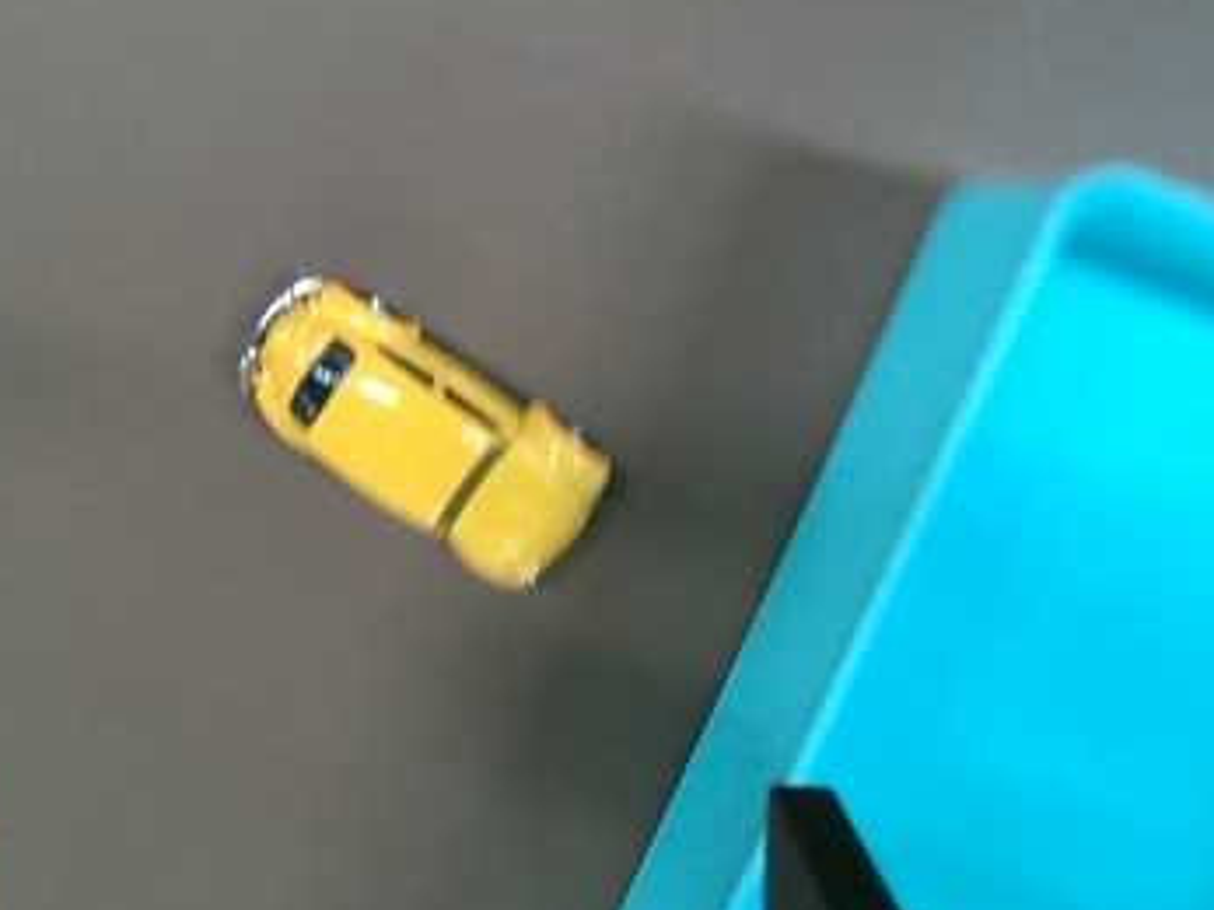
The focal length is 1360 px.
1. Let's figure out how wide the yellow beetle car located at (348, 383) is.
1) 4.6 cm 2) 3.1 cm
1)
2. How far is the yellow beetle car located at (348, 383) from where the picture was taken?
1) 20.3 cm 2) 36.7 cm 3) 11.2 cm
2)
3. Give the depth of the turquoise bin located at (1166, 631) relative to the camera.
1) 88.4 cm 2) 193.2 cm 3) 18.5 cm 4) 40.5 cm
4)
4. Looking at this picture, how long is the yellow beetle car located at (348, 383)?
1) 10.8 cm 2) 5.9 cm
1)
